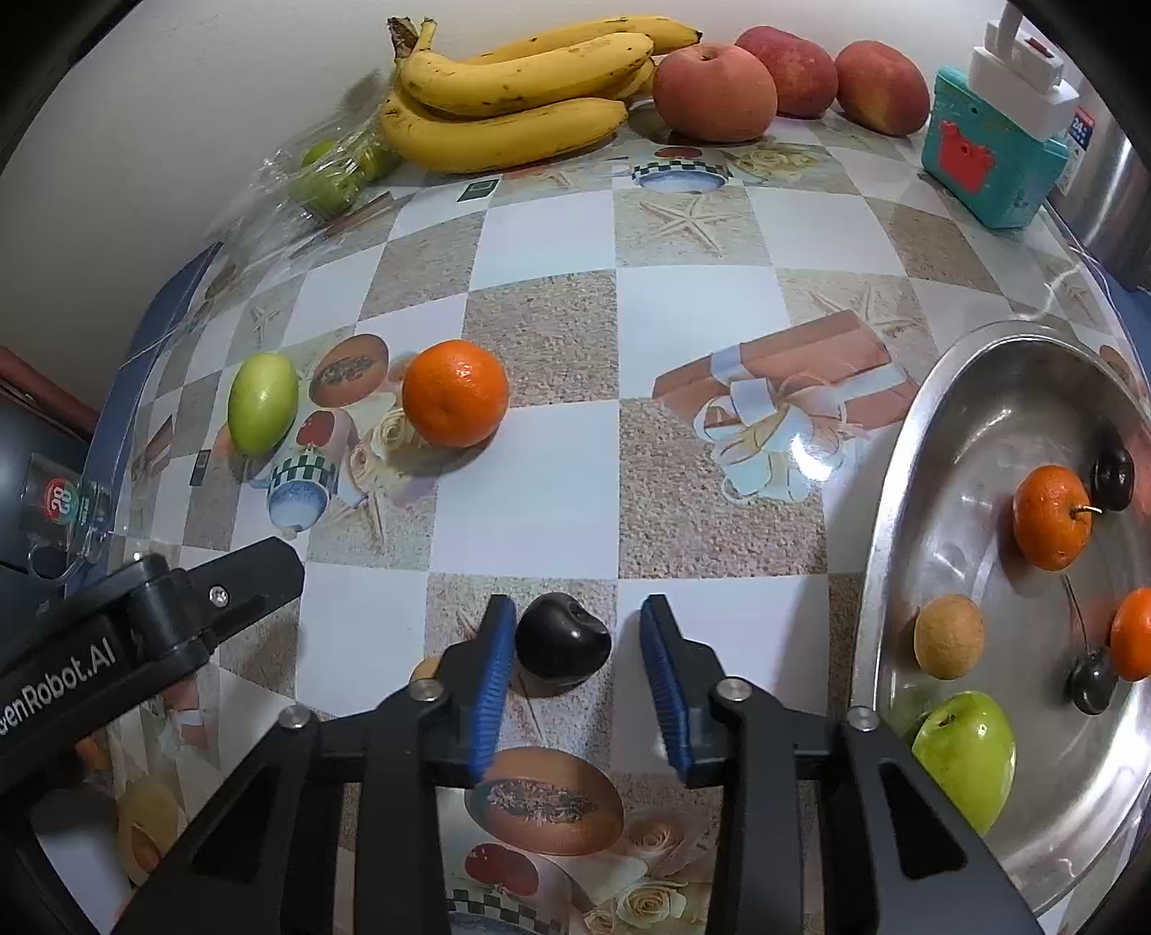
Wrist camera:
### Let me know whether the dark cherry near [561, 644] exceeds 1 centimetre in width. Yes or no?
Yes.

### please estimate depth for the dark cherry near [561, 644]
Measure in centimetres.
11.5 centimetres.

